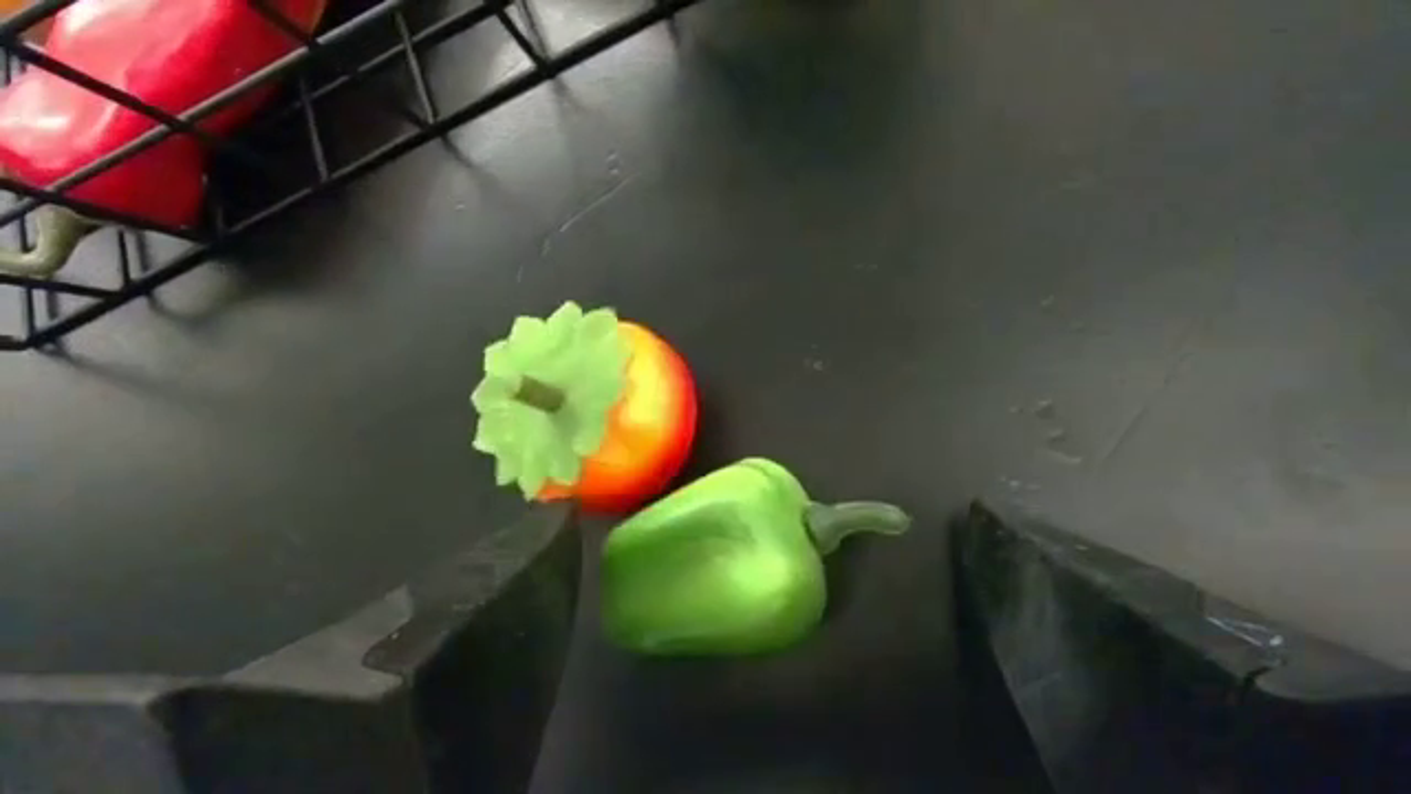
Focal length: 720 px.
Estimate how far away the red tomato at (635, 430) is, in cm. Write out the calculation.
Physical size ≈ 2.8 cm
Edges: (597, 513), (674, 349)
Size in the image = sqrt((674 - 597)^2 + (513 - 349)^2) = 181 px
Depth = focal length * physical size / size in the image = 720 * 2.8 / 181 = 11.1 cm
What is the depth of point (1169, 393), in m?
0.114
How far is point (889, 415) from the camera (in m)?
0.123
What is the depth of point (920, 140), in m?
0.133
